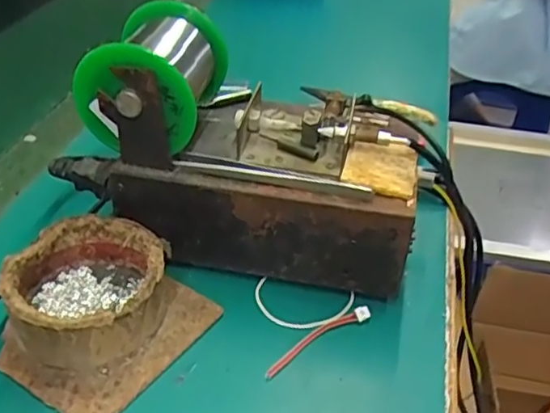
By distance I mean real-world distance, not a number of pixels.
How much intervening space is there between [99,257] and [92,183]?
0.05 meters

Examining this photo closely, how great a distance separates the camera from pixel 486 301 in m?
1.00

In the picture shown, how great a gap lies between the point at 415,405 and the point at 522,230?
0.90m

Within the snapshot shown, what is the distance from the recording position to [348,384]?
1.070 feet

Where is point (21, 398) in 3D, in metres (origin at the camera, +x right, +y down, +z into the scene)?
(-0.128, 0.097, 0.308)

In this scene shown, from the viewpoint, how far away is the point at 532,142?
1.28m

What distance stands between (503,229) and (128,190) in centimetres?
91.2

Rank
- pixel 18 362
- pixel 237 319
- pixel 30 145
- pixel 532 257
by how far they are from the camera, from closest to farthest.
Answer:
pixel 18 362
pixel 237 319
pixel 30 145
pixel 532 257

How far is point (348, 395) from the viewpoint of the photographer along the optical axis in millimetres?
321

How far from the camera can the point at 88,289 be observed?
348 mm

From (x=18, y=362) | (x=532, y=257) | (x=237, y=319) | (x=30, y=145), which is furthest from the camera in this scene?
(x=532, y=257)

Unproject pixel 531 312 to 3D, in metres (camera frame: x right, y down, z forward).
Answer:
(0.431, 0.178, 1.014)

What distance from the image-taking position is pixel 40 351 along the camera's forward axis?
1.060 ft

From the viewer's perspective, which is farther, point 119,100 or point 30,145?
point 30,145

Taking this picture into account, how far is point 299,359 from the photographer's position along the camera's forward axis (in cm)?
33.6

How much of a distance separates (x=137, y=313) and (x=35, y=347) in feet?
0.20

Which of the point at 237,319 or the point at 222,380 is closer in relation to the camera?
the point at 222,380

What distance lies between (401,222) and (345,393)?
3.81 inches

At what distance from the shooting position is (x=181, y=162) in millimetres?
356

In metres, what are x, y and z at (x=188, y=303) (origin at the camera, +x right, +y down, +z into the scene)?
(-0.051, 0.057, 0.359)

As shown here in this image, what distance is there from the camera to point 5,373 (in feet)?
1.04

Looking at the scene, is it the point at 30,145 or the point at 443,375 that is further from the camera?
the point at 30,145

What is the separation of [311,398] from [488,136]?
1088 mm
